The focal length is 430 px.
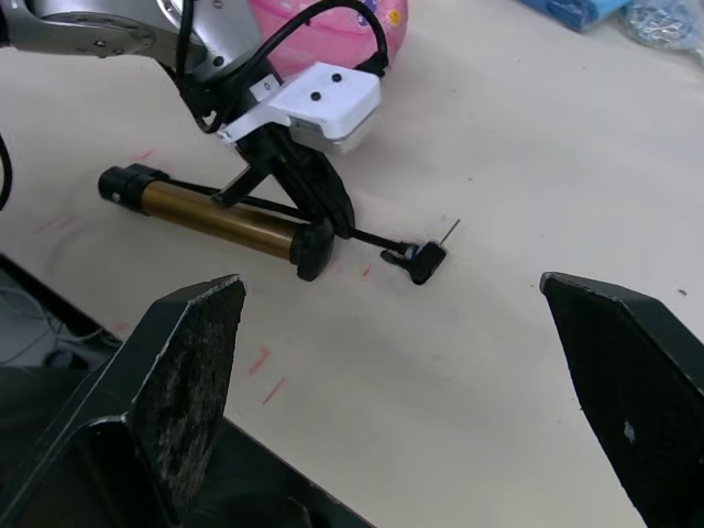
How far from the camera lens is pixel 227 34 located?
236 millimetres

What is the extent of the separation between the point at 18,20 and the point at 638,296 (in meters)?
0.279

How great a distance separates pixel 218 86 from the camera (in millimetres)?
242

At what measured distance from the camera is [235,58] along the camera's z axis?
0.238 m

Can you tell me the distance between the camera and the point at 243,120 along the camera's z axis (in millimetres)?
245

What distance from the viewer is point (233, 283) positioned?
9.7 cm

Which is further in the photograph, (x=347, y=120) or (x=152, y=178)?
(x=152, y=178)

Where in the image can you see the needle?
(452, 230)

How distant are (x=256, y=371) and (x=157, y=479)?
0.209 meters

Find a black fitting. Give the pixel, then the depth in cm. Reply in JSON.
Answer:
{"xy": [416, 260], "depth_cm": 29.3}

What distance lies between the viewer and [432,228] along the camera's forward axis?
0.326 metres

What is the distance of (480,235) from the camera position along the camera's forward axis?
32.3 centimetres

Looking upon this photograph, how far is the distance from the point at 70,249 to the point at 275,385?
187 mm

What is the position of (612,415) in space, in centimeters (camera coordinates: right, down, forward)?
(4.6, 2.7, 7.5)

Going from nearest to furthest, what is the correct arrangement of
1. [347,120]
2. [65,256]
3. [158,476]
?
[158,476] → [347,120] → [65,256]

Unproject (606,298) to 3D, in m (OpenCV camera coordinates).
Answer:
(0.045, 0.007, 0.076)

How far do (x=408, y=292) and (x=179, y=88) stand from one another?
0.628 feet

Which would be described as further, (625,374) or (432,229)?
(432,229)

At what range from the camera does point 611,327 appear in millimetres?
75
